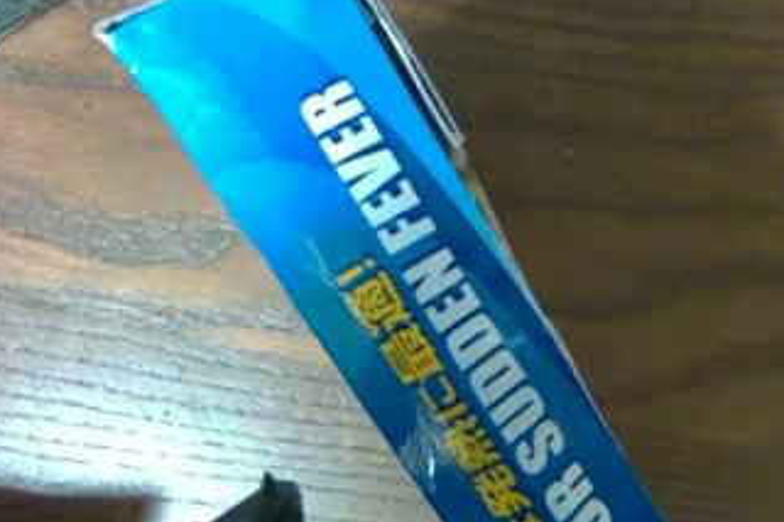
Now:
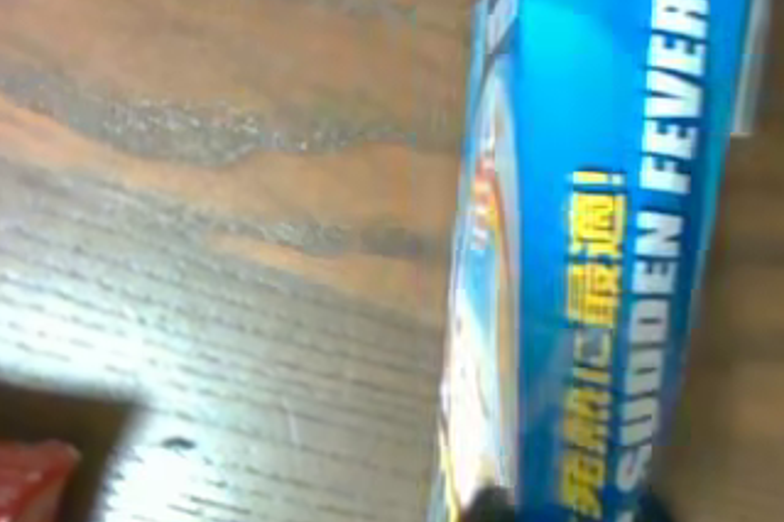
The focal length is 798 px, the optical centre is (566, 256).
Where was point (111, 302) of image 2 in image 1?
[118, 404]
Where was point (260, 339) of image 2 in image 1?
[260, 420]
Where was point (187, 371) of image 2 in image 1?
[195, 459]
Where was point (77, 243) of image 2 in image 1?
[80, 354]
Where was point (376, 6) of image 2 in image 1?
hidden
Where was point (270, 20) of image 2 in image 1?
hidden
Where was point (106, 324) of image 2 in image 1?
[116, 425]
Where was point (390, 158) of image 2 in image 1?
hidden
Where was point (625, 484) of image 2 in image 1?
moved
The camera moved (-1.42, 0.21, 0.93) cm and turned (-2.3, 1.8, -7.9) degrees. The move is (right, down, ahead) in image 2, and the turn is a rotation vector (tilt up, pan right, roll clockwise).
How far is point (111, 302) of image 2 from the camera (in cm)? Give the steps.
In image 1: (118, 404)
Lens distortion: small
Without the rotation = (118, 404) rotated by (2.3, -1.8, 7.9) degrees = (73, 308)
Disparity in x = 73 - 111 = -38 px
Pixels from centre = 73 - 566 = -493 px
Depth = (focal length * move right - pixels from centre * move ahead) / disparity = (798 * (-1.42) - (-493) * 0.93) / (-38) = (-1133.16 - (-458.49)) / (-38) = -674.67 / (-38) = 17.8 cm
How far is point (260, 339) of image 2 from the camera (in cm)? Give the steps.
In image 1: (260, 420)
Lens distortion: small
Without the rotation = (260, 420) rotated by (2.3, -1.8, 7.9) degrees = (215, 343)
Disparity in x = 215 - 260 = -45 px
Pixels from centre = 215 - 566 = -351 px
Depth = (focal length * move right - pixels from centre * move ahead) / disparity = (798 * (-1.42) - (-351) * 0.93) / (-45) = (-1133.16 - (-326.43)) / (-45) = -806.73 / (-45) = 17.9 cm
